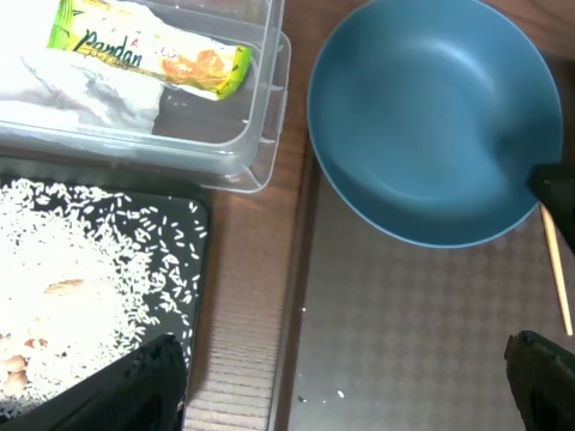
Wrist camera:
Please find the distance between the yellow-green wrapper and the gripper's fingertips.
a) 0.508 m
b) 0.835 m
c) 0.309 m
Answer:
c) 0.309 m
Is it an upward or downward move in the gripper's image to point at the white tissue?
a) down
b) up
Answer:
b) up
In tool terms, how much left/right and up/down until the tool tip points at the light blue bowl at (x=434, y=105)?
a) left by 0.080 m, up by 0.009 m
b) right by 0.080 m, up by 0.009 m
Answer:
b) right by 0.080 m, up by 0.009 m
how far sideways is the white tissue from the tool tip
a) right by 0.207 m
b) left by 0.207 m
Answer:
b) left by 0.207 m
